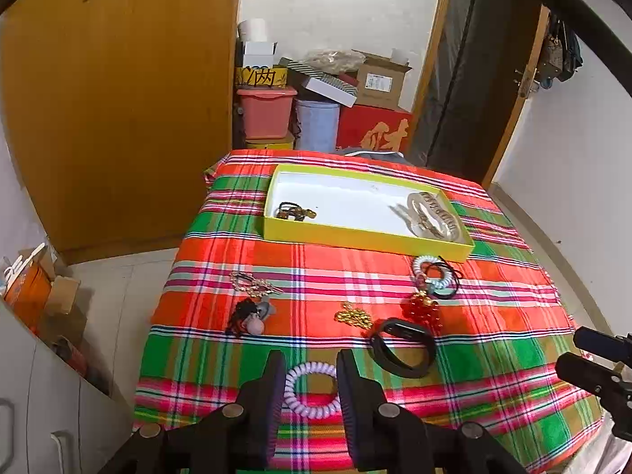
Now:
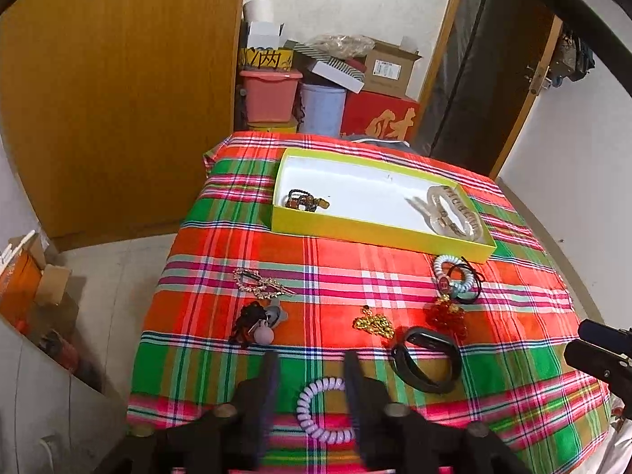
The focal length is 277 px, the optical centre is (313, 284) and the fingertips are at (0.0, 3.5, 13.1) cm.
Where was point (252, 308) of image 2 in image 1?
[245, 304]
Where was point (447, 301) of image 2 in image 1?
[423, 296]
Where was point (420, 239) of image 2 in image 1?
[400, 242]
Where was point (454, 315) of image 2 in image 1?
[429, 308]
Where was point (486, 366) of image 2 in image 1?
[463, 355]
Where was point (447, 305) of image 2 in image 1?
[422, 299]
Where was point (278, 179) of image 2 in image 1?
[270, 193]
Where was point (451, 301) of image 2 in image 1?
[428, 296]
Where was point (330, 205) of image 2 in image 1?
[317, 215]
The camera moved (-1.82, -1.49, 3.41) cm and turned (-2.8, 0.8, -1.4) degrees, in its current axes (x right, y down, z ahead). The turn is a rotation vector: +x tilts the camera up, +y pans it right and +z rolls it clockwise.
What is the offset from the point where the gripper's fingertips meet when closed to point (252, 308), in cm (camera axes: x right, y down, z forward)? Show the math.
In image 1: (245, 304)
Lens distortion: small
Without the rotation = (245, 304) rotated by (2.8, -0.8, 1.4) degrees = (241, 289)
Parallax in y = 289 − 308 = -19 px
Pixels from centre = 289 − 284 = 5 px
Depth = (focal length × move down − pixels from centre × move ahead) ÷ parallax = (277 × (-1.49) − 5 × 3.41) ÷ (-19) = (-412.73 − 17.05) ÷ (-19) = -429.78 ÷ (-19) = 22.6 cm
Right of the camera = (x − centre x) × depth ÷ focal length = (252 − 313) × 22.6 ÷ 277 = -5.0 cm
Down from the camera = (y − centre y) × depth ÷ focal length = (308 − 284) × 22.6 ÷ 277 = 2.0 cm
Offset = (right, down, depth) − fingertips = (-5.0, 2.0, 22.6) − (0.0, 3.5, 13.1) = (-5.0, -1.5, 9.5) cm
Would closing now pinch that exact spot? no
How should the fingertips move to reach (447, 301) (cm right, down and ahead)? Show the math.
In image 1: (423, 296)
Lens distortion: too large to triangulate
Estimated depth ≈ 24.8 cm
Right of the camera ≈ 13.1 cm
Down from the camera ≈ 1.7 cm
Offset = (right, down, depth) − fingertips = (13.1, 1.7, 24.8) − (0.0, 3.5, 13.1) = (13.1, -1.8, 11.7) cm
Would closing now pinch that exact spot? no
